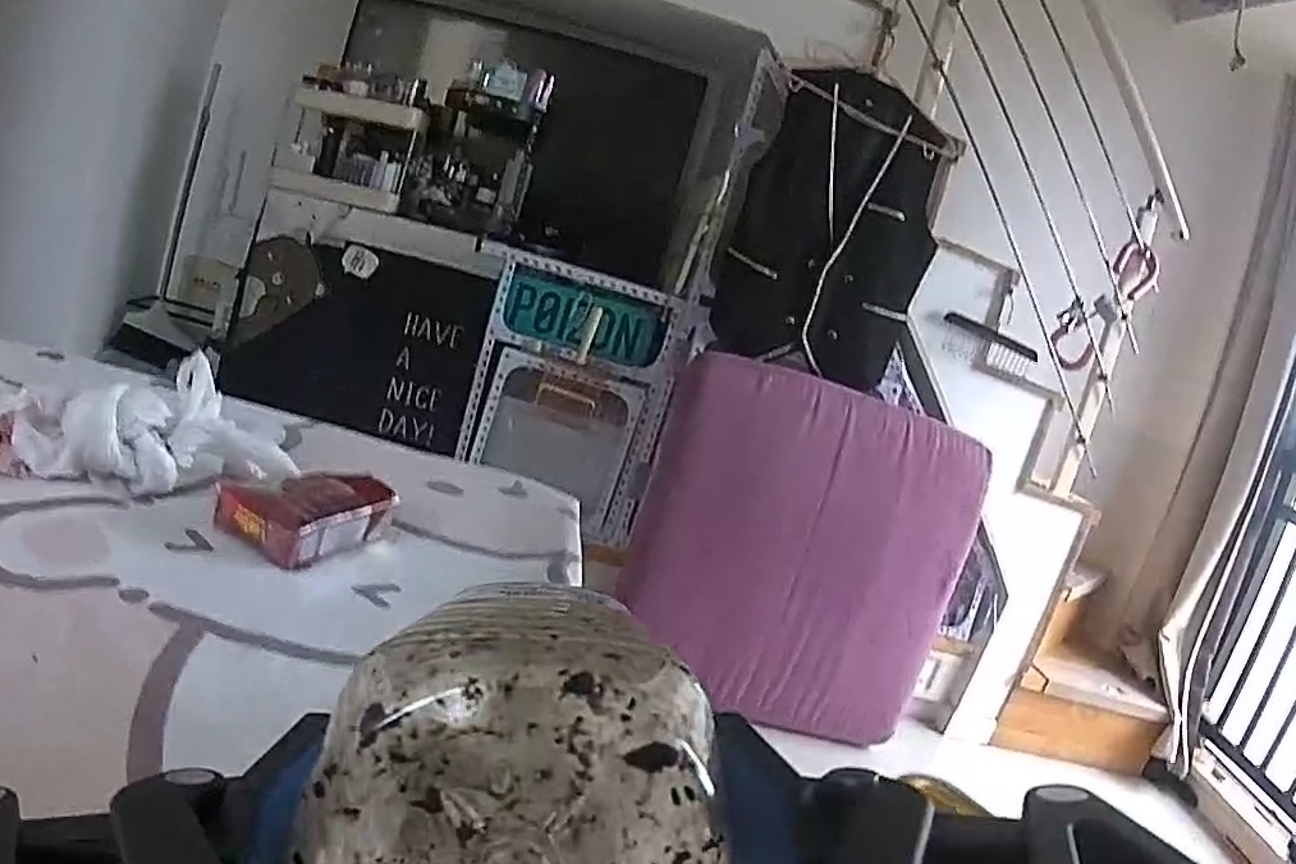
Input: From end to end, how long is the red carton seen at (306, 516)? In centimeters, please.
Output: 8.9 centimeters
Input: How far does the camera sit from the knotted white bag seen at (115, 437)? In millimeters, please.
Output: 455 millimeters
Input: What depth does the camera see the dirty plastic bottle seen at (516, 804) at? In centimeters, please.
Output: 10.5 centimeters
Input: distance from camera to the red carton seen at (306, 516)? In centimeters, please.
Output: 45.7 centimeters
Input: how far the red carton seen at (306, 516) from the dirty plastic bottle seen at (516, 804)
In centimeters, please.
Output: 36.8 centimeters
